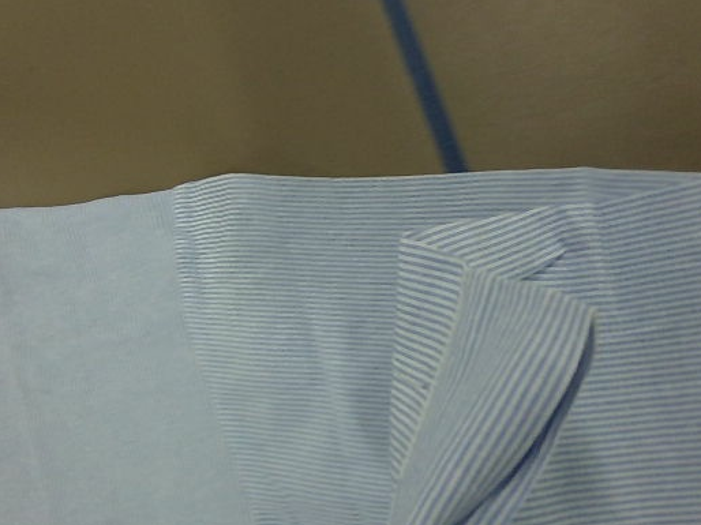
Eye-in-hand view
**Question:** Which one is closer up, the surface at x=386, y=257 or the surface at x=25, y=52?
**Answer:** the surface at x=386, y=257

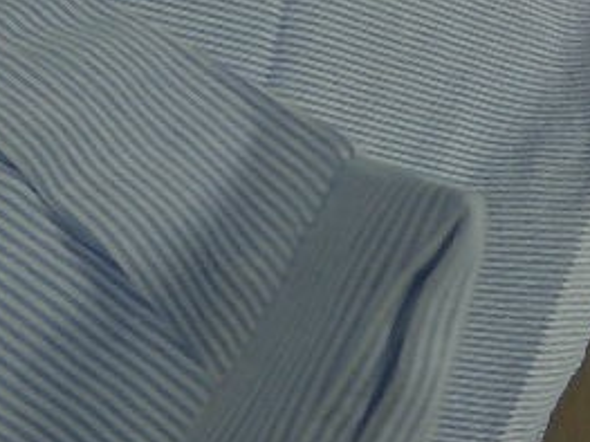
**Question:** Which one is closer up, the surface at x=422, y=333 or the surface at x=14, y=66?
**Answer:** the surface at x=422, y=333

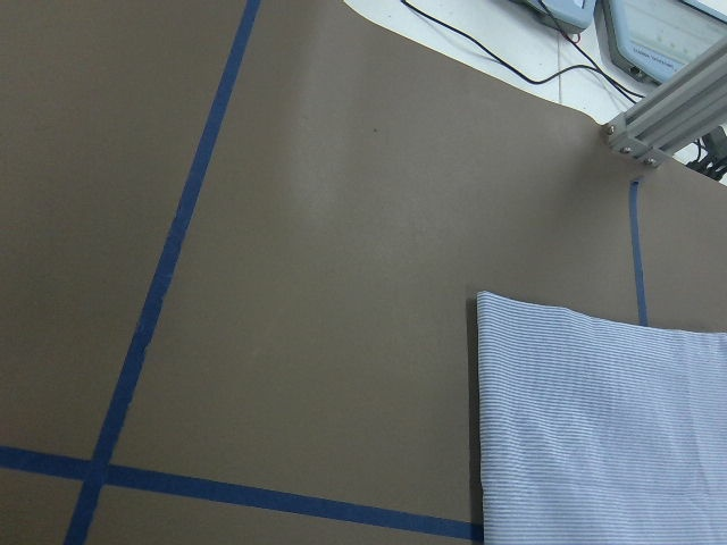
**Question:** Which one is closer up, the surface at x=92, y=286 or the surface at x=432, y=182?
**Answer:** the surface at x=92, y=286

